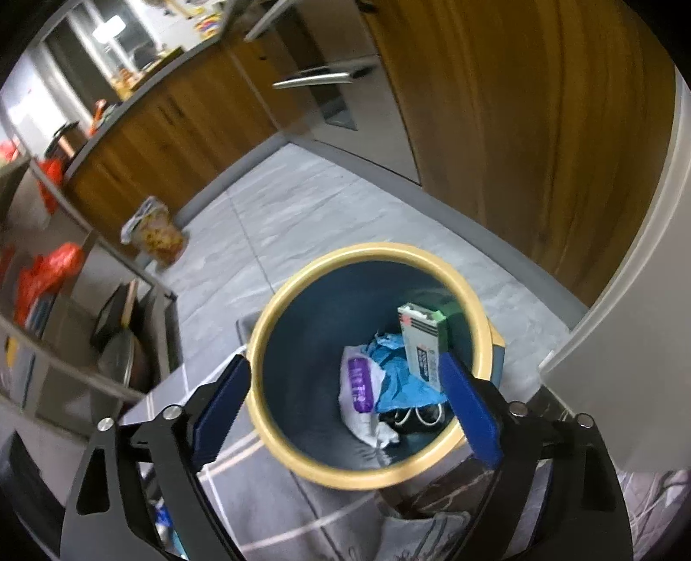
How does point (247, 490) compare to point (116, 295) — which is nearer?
point (247, 490)

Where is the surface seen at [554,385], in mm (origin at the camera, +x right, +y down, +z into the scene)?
(350, 174, 318)

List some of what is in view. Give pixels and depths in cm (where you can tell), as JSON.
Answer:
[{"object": "metal shelf rack", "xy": [86, 303]}, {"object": "purple spray bottle", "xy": [360, 383], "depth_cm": 40.3}, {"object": "green-and-white medicine box", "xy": [422, 346], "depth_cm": 34.7}]

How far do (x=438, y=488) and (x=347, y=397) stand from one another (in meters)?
0.233

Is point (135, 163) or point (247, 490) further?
point (135, 163)

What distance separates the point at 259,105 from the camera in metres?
1.137

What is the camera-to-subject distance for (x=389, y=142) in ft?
1.783

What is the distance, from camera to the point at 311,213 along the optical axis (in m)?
0.868

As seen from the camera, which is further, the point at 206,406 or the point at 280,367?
the point at 280,367

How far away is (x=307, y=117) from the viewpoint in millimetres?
840

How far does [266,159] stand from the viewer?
1.354 metres

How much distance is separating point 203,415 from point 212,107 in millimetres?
1457

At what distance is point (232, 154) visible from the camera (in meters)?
1.236

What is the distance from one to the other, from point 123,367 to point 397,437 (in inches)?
25.21

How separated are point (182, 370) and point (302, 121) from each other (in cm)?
95.9

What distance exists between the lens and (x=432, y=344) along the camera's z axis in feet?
1.061

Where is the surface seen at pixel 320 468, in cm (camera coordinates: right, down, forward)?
(-2.2, 16.6, 19.4)

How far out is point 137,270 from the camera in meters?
0.773
